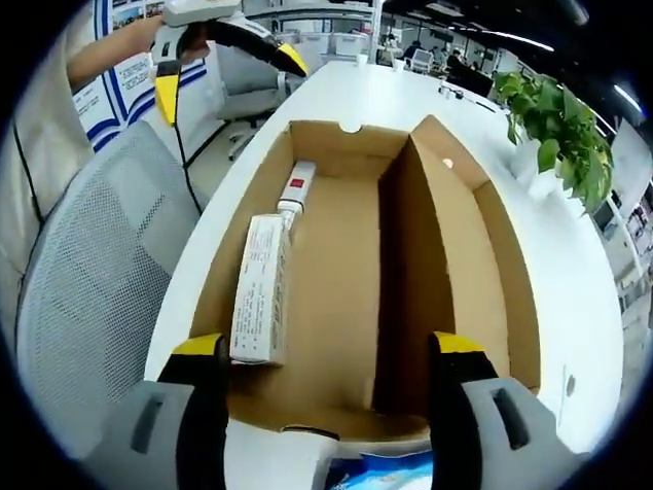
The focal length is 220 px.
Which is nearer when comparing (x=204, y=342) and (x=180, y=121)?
(x=204, y=342)

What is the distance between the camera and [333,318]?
0.19 metres

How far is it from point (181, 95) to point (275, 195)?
1822 mm

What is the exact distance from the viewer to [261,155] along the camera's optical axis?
341 mm

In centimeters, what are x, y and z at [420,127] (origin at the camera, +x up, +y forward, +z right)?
(14.4, 21.9, 11.4)

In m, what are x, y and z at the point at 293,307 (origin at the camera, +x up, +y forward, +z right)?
(-0.059, 0.199, -0.031)

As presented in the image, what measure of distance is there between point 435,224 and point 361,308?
103 mm

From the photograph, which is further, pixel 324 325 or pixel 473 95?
pixel 473 95

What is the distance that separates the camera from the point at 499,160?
1.305 feet

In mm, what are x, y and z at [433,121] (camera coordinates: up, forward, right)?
(150, 211, 131)

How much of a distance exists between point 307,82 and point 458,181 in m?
0.69

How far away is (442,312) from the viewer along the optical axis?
0.12 metres

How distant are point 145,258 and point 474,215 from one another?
1.489 feet

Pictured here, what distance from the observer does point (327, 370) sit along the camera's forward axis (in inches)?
6.57

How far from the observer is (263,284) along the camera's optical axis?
0.479ft

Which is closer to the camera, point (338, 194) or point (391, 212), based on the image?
point (391, 212)

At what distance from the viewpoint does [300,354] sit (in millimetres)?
174

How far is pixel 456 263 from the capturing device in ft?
0.44

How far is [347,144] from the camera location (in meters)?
0.25

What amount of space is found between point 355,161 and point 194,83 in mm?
1921

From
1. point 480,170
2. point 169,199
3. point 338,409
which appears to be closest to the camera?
point 338,409

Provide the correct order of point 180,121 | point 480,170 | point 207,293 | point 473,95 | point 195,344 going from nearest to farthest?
point 195,344 < point 207,293 < point 480,170 < point 473,95 < point 180,121

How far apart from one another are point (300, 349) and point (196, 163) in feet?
6.49
